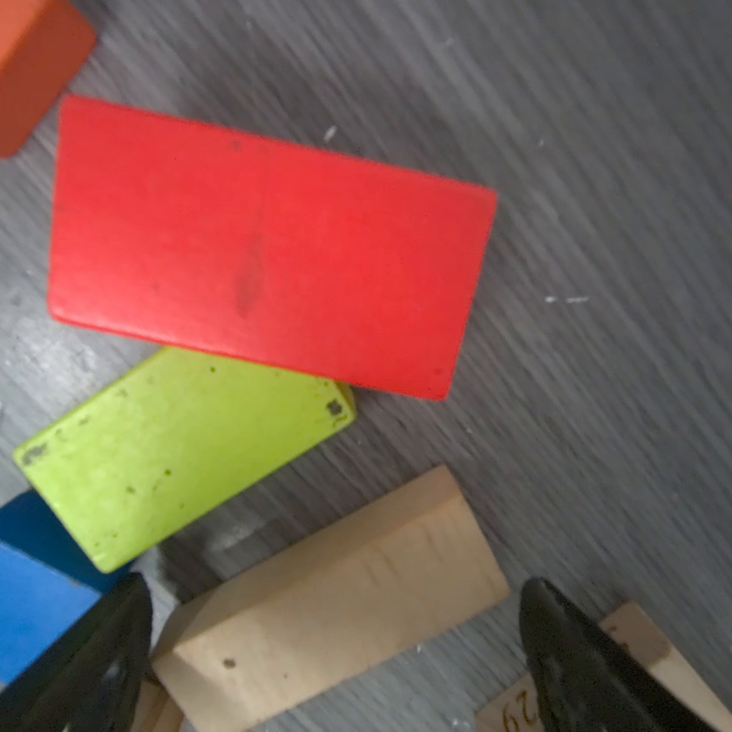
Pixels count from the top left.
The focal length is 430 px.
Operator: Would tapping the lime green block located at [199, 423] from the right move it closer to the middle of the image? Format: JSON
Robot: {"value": "no"}
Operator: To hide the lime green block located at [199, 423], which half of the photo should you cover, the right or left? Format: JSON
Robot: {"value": "left"}
